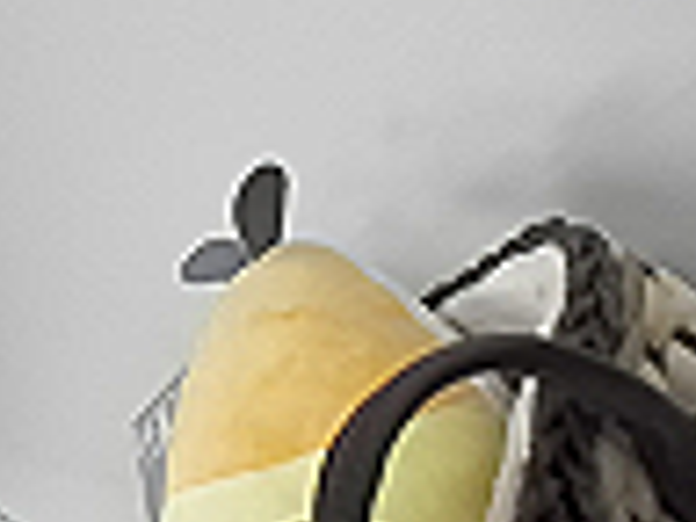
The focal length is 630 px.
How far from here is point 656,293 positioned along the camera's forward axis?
19.4 cm

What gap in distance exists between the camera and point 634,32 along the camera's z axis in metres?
0.285

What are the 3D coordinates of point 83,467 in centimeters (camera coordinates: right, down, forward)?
(-40.6, 32.1, 92.5)

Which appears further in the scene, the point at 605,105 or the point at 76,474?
the point at 76,474

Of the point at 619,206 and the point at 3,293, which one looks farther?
the point at 3,293

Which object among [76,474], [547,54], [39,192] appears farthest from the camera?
[76,474]

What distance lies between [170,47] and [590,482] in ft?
1.061

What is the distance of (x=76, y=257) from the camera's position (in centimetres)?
54.9

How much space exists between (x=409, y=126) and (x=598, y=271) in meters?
0.184

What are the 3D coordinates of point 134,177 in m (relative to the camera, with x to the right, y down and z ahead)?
(-0.159, -0.062, 0.452)

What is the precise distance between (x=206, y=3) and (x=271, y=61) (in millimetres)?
48

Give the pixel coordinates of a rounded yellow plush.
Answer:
(300, 380)

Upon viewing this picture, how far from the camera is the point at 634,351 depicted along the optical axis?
17.6 centimetres

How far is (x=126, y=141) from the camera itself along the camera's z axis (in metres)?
0.431

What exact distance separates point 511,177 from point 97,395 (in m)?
0.577

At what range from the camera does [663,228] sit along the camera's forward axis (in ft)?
1.110

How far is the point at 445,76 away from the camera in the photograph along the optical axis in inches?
12.83

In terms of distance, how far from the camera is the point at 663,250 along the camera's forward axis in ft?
1.137
